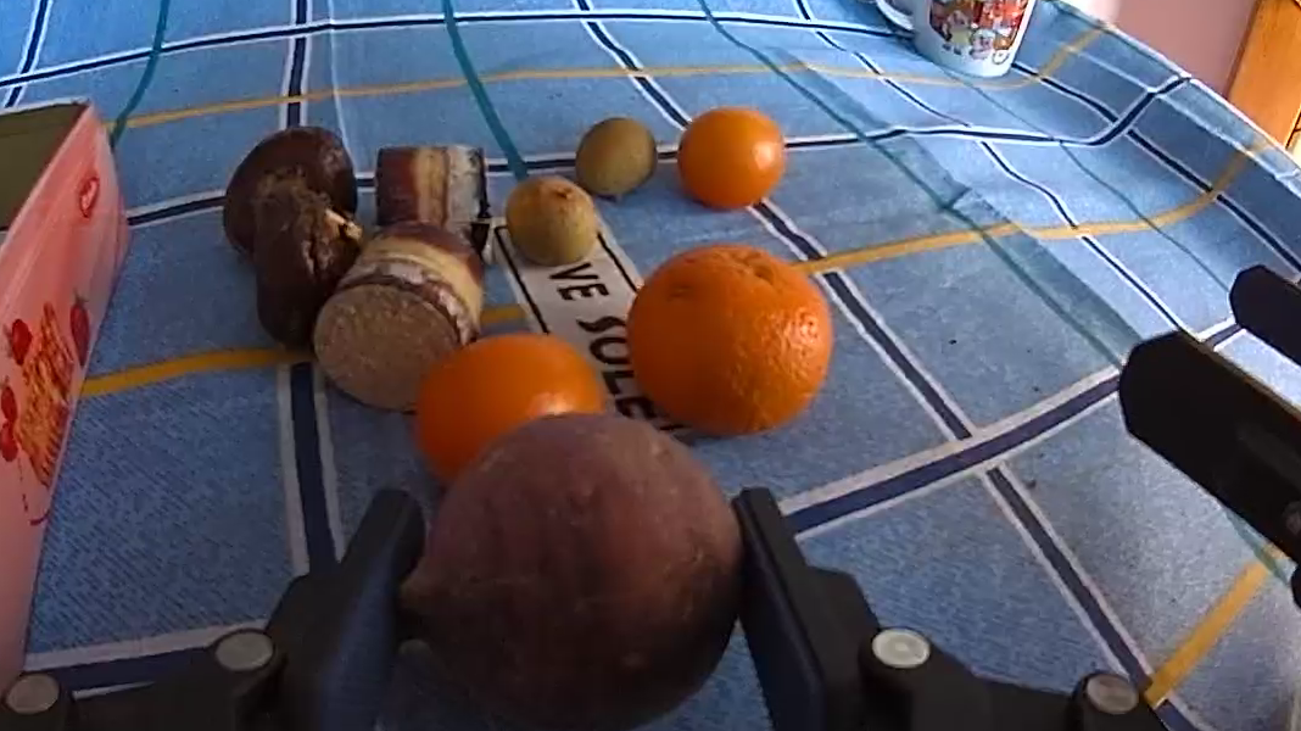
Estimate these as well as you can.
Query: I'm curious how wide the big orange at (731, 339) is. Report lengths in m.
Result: I'd estimate 0.047 metres.
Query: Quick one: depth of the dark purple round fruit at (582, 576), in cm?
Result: Around 9.0 centimetres.
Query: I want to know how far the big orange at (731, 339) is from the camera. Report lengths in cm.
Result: Depth: 15.2 centimetres.
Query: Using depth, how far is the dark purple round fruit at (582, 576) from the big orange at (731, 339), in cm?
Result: Approximately 7.5 centimetres.
